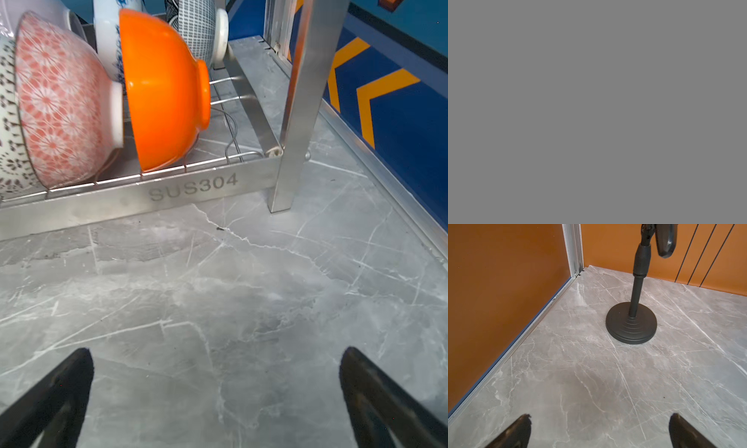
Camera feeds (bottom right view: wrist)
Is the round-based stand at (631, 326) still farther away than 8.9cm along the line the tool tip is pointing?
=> yes
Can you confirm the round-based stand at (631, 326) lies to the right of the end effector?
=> yes
